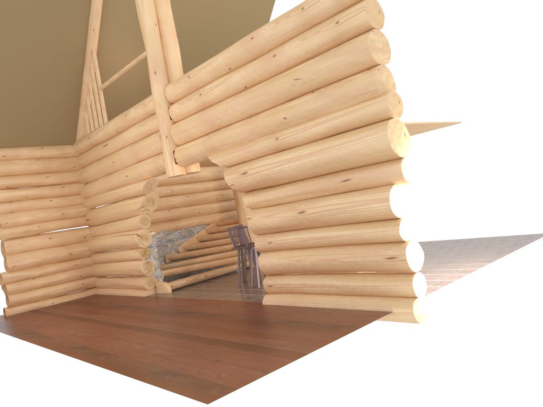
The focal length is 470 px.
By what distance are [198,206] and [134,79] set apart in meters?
4.19

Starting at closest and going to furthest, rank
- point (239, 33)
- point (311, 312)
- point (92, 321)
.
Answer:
point (311, 312) < point (92, 321) < point (239, 33)

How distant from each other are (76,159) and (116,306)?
17.2 feet

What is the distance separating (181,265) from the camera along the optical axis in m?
12.8

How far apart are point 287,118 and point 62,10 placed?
305 inches

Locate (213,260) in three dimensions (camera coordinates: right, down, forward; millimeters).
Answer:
(-1627, 1598, 13179)

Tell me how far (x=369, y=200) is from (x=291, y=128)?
5.89 ft

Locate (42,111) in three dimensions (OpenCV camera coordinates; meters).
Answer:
(-6.15, -2.47, 12.64)

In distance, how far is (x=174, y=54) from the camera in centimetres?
1004

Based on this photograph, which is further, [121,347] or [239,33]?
[239,33]

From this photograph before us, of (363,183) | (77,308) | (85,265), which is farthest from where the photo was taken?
(85,265)

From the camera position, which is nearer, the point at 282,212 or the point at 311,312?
the point at 311,312

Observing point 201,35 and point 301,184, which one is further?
point 201,35

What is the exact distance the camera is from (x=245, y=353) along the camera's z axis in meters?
5.41

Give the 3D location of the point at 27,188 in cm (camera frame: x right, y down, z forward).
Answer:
(-659, -39, 1272)

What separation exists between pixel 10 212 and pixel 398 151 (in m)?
10.8

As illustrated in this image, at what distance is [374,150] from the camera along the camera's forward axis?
19.9 feet

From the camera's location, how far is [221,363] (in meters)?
5.19

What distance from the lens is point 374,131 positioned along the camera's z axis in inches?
238

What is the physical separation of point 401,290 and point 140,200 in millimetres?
7185

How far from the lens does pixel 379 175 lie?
6195mm

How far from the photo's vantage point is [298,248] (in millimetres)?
7474

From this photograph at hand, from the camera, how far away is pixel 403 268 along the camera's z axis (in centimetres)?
602
